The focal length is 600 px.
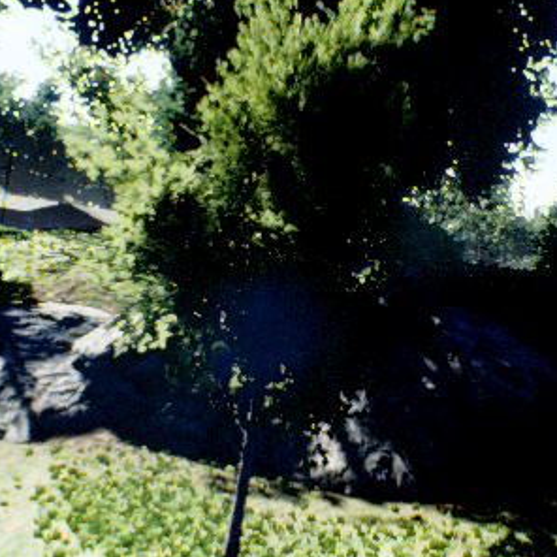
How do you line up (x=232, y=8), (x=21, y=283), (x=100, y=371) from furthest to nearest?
(x=232, y=8), (x=21, y=283), (x=100, y=371)

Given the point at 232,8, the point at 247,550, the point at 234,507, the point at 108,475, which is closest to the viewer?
the point at 234,507

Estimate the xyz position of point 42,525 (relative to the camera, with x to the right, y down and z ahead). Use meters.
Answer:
(-2.07, 2.23, 5.77)

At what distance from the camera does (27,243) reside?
13.8 m

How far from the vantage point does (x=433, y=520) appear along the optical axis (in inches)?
268

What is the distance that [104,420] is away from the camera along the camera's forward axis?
338 inches

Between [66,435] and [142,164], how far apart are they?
15.8ft

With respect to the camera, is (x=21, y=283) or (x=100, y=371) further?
(x=21, y=283)

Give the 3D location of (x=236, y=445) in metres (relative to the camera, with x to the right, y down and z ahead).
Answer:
(-0.50, 2.20, 8.10)

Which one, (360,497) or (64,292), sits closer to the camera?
(360,497)

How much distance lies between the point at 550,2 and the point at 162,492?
2615 cm

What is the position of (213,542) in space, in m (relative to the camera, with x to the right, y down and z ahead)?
(-0.55, 2.43, 5.66)

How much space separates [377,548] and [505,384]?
373 centimetres

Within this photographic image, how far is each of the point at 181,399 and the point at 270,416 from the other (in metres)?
3.93

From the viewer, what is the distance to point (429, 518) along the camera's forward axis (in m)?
6.84

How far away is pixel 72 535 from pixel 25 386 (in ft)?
10.6

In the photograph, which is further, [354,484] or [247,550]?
[354,484]

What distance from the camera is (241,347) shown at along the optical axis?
17.0 ft

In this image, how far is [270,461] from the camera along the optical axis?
25.9ft

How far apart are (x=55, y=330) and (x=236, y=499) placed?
5.12 m

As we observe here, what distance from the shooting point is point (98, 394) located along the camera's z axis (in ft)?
28.6

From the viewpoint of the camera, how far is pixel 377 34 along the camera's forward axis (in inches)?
188

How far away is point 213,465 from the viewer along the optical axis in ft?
25.7
